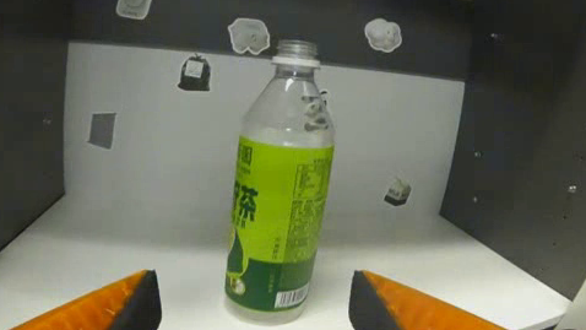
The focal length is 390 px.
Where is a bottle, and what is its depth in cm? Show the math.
Location: (288, 128)
Edge pixels: (236, 176), (327, 187)
Size in the image = √((327 - 236)² + (187 - 176)²) = 92 px
Real size ≈ 5.5 cm
Distance = focal length × real size / size in the image = 390 × 5.5 / 92 = 23.3 cm
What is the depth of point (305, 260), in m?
0.233
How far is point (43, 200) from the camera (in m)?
0.353
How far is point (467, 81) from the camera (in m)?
0.442
